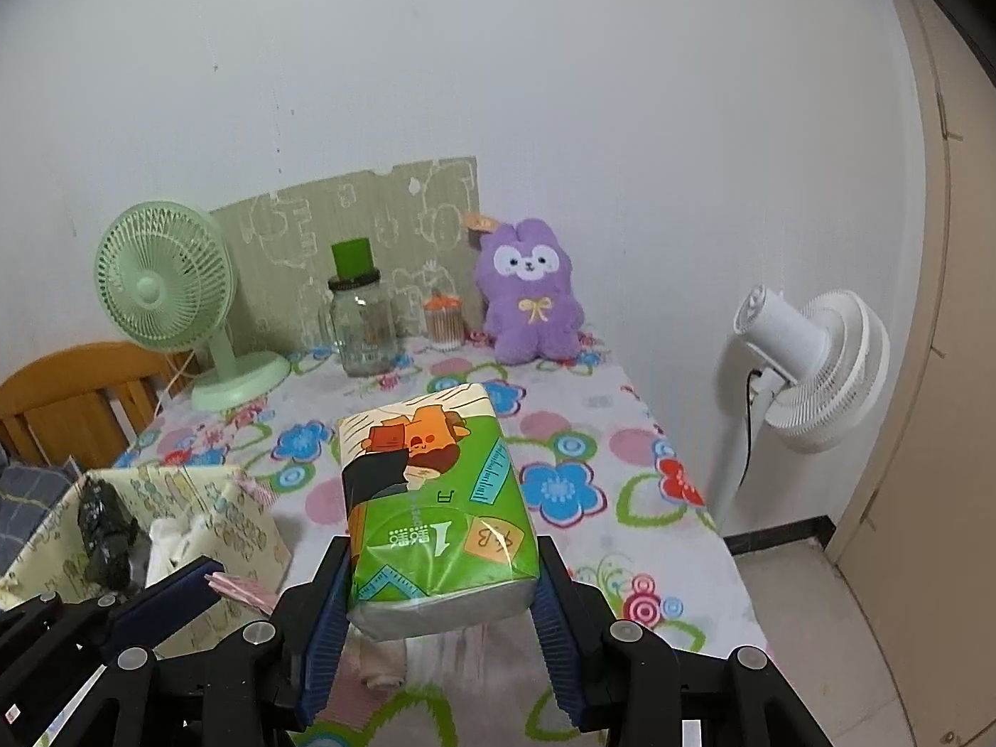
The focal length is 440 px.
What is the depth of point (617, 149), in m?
0.527
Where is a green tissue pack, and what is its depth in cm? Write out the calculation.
Position in the image: (435, 505)
Edges: (350, 536), (521, 491)
Apparent size = sqrt((521 - 350)^2 + (536 - 491)^2) = 177 px
Real size: about 4.7 cm
Depth = focal length * real size / apparent size = 440 * 4.7 / 177 = 11.7 cm
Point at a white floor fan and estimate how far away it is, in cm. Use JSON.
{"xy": [808, 370], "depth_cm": 49.8}
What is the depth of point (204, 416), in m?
0.584
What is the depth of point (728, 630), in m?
0.225
